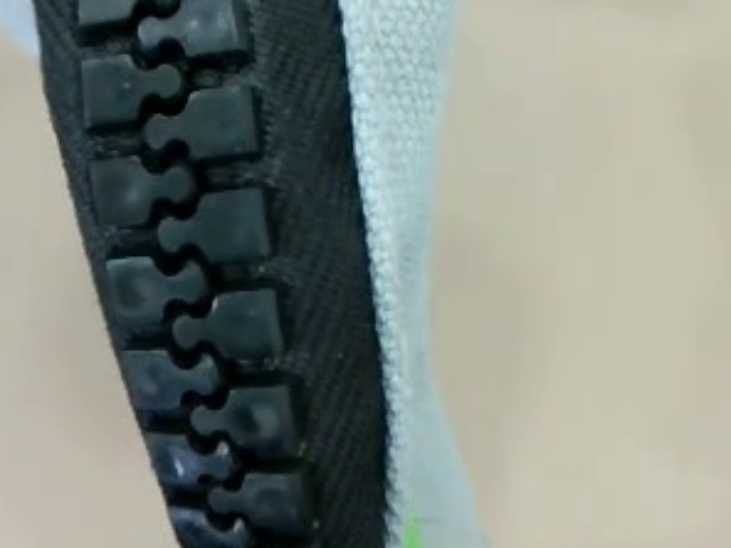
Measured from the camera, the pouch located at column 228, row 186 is 7cm away.
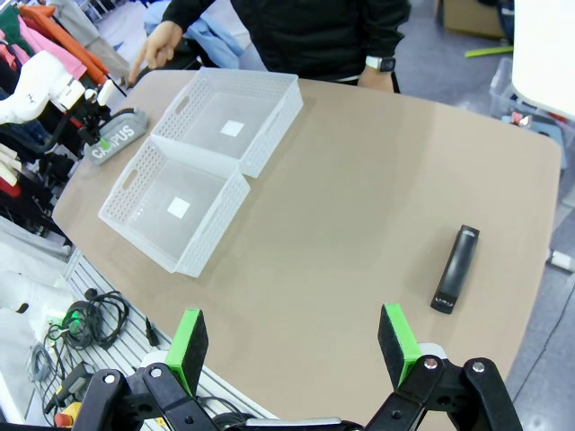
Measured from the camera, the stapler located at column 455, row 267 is 38cm away.
